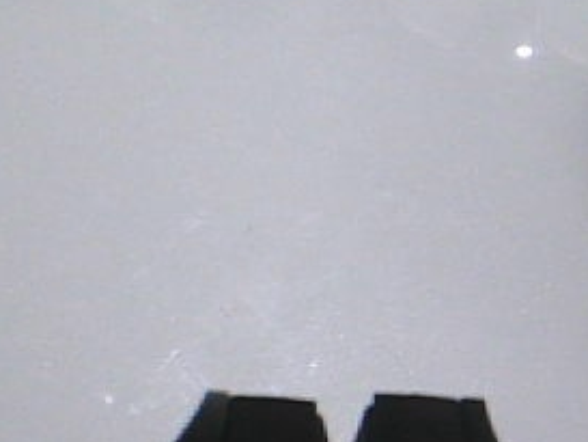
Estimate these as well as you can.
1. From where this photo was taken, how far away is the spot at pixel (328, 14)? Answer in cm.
Depth: 54 cm.
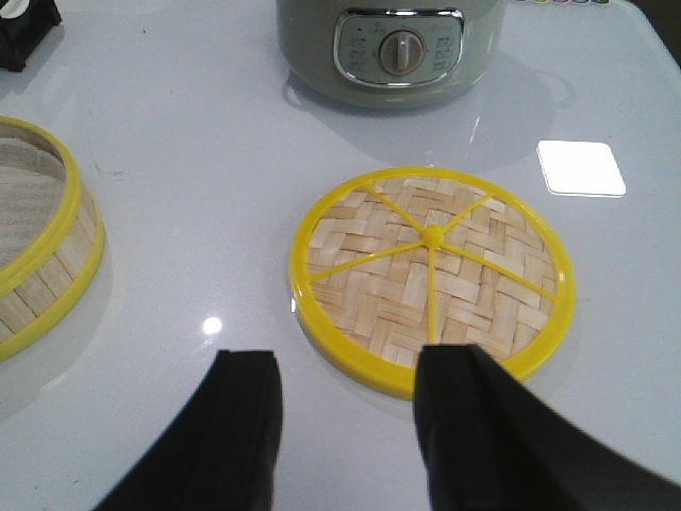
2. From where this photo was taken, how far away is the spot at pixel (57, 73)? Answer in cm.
Depth: 60 cm.
